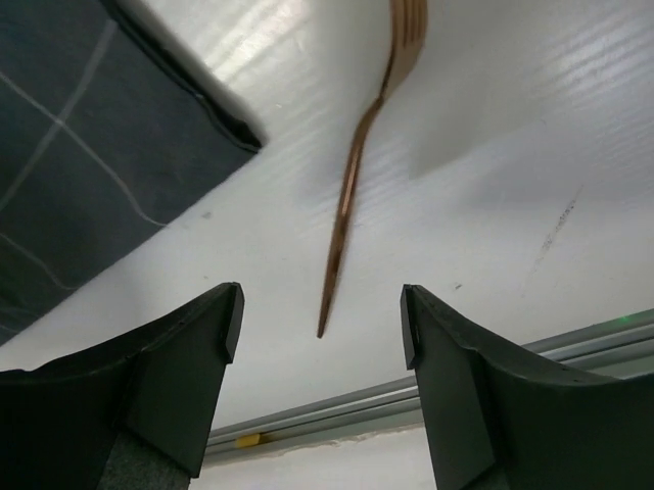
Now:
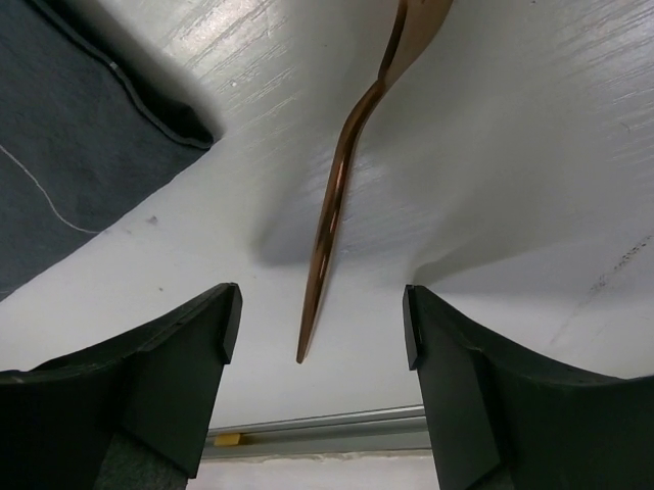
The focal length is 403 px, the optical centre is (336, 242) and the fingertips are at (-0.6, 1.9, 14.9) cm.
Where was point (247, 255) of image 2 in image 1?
[279, 241]
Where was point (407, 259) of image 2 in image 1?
[406, 233]
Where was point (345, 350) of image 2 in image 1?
[359, 322]
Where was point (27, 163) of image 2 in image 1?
[119, 172]
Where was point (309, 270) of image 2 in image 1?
[328, 250]
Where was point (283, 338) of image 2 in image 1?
[305, 316]
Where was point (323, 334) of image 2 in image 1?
[340, 308]
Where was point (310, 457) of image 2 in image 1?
[327, 443]
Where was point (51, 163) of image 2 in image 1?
[139, 170]
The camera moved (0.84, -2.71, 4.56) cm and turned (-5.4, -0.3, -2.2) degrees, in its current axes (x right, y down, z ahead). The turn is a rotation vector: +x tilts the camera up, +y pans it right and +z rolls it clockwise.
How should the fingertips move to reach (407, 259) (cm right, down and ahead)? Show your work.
Same point in image 1: (406, 233)
Lens distortion: small
Corrected for the turn = (406, 233) rotated by (5.4, 0.3, 2.2) degrees = (410, 198)
Disparity in y = 198 − 259 = -61 px
Pixels from centre = 198 − 242 = -44 px
Depth = (focal length × move down − pixels from centre × move ahead) / disparity = (403 × (-2.71) − (-44) × 4.56) / (-61) = (-1092.13 − (-200.64)) / (-61) = -891.49 / (-61) = 14.6 cm
Right of the camera = (x − centre x) × depth / focal length = (407 − 336) × 14.6 / 403 = 2.6 cm
Down from the camera = (y − centre y) × depth / focal length = (259 − 242) × 14.6 / 403 = 0.6 cm
From the fingertips = (right, down, depth) − fingertips = (2.6, 0.6, 14.6) − (-0.6, 1.9, 14.9) = (3.2, -1.3, -0.3) cm
Between the fingers? maybe
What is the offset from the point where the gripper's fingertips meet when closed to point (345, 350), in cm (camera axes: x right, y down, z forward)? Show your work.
Same point in image 1: (359, 322)
Lens distortion: small
Corrected for the turn = (359, 322) rotated by (5.4, 0.3, 2.2) degrees = (358, 284)
Disparity in y = 284 − 350 = -66 px
Pixels from centre = 284 − 242 = 42 px
Depth = (focal length × move down − pixels from centre × move ahead) / disparity = (403 × (-2.71) − 42 × 4.56) / (-66) = (-1092.13 − 191.52) / (-66) = -1283.65 / (-66) = 19.4 cm
Right of the camera = (x − centre x) × depth / focal length = (345 − 336) × 19.4 / 403 = 0.4 cm
Down from the camera = (y − centre y) × depth / focal length = (350 − 242) × 19.4 / 403 = 5.2 cm
From the fingertips = (right, down, depth) − fingertips = (0.4, 5.2, 19.4) − (-0.6, 1.9, 14.9) = (1.0, 3.3, 4.5) cm
Between the fingers? no
